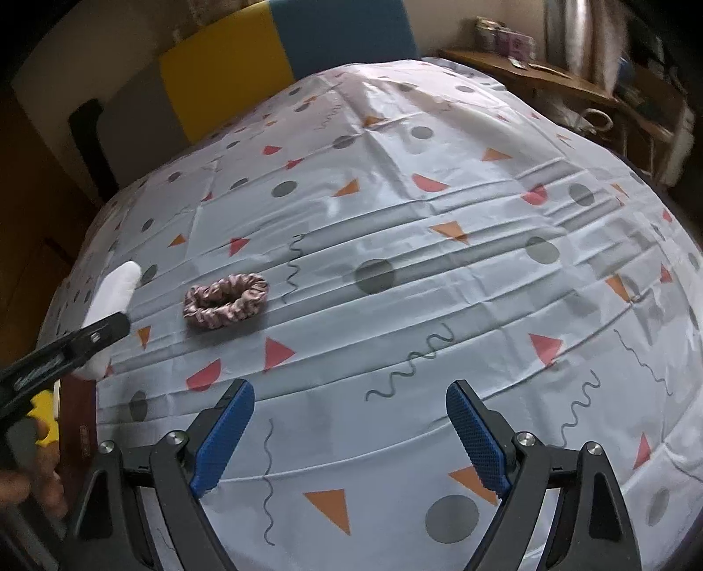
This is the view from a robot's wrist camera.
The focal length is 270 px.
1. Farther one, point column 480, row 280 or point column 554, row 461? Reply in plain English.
Between point column 480, row 280 and point column 554, row 461, the more distant from the lens is point column 480, row 280.
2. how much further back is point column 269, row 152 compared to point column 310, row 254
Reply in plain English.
The depth gap between point column 310, row 254 and the farther point column 269, row 152 is 4.8 in.
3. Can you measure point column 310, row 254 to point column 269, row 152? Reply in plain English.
The distance of point column 310, row 254 from point column 269, row 152 is about 9.4 in.
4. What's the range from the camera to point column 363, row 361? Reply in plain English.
Looking through the camera, point column 363, row 361 is about 6.6 in away.
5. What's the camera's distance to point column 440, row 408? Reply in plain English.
The distance between the lens and point column 440, row 408 is 5.6 in.
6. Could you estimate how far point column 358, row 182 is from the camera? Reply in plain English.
From where the picture was taken, point column 358, row 182 is about 10.0 in away.
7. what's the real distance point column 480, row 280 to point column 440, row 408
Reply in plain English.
The distance from point column 480, row 280 to point column 440, row 408 is 3.7 in.
